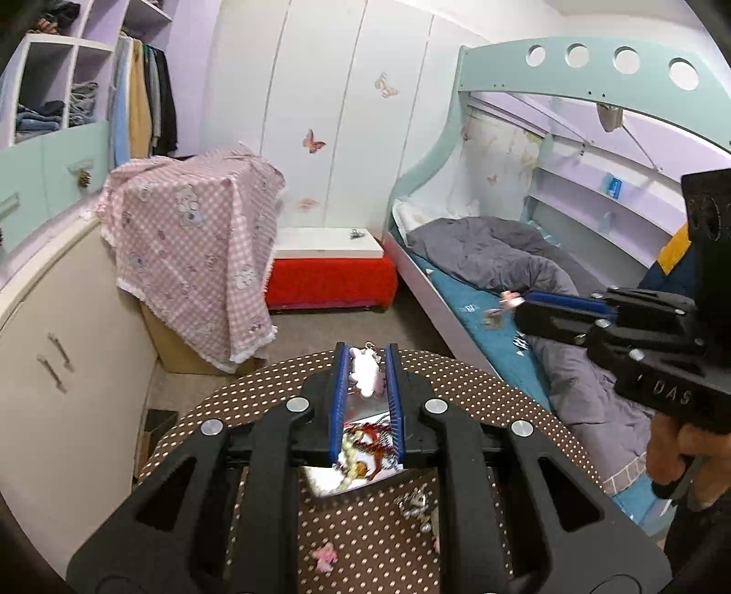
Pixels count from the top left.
Operator: Could you estimate how far the round brown polka-dot table at pixel x=273, y=389 is from the camera? Measure in centimeters. Leave out the unit.
Robot: 31.6
Operator: i need the depth for the grey duvet at pixel x=494, y=260
Measure in centimeters. Leave out the unit.
Robot: 119.7
Operator: is point x=419, y=293 nearer to camera compared to the box at pixel x=177, y=352
Robot: nope
Operator: Which has the lower depth value, point x=563, y=198 or point x=225, y=188?
Robot: point x=225, y=188
